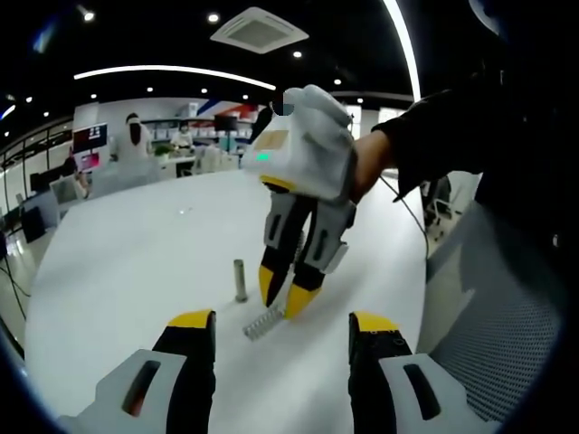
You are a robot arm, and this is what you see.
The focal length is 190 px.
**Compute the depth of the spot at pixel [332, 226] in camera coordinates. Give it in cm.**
Around 15.7 cm.

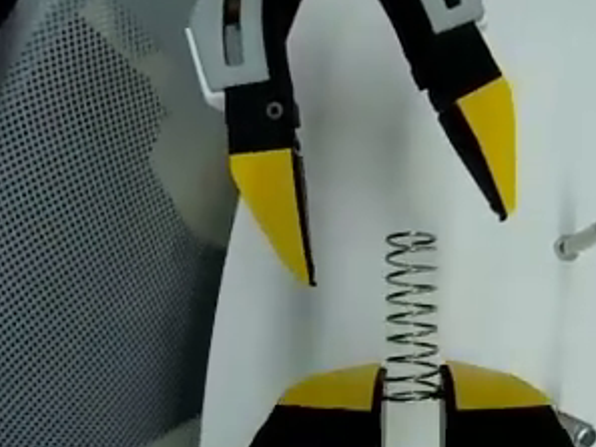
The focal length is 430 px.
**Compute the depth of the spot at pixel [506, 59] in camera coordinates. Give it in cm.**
Around 27.4 cm.

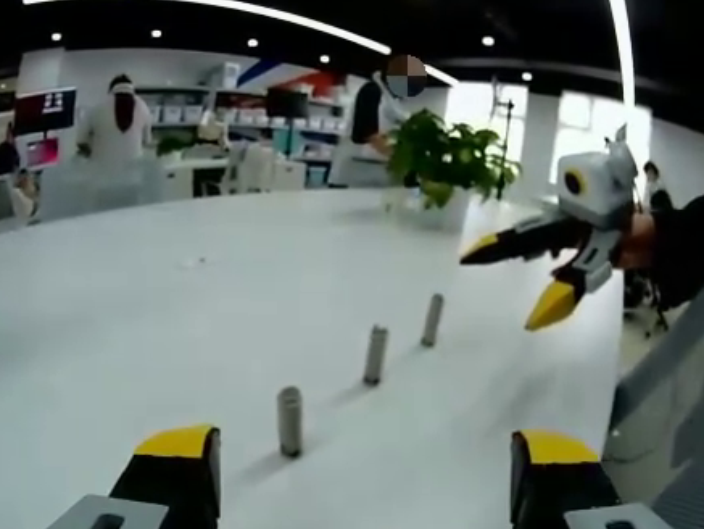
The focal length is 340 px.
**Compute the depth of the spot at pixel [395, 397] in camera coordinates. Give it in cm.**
Around 27.5 cm.

